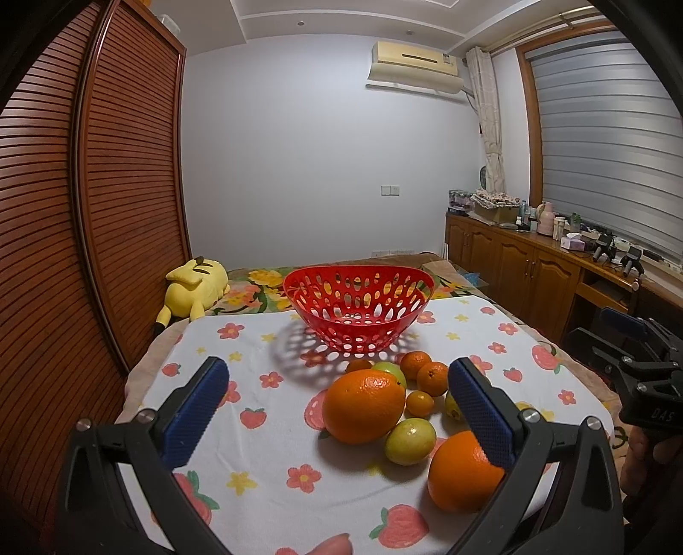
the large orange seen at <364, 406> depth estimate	0.22m
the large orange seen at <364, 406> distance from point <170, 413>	0.19m
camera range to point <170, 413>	0.06m
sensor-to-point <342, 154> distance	2.04m
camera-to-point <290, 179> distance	2.06m
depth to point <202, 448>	0.23m
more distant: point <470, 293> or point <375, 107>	point <375, 107>
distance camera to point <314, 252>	2.34m
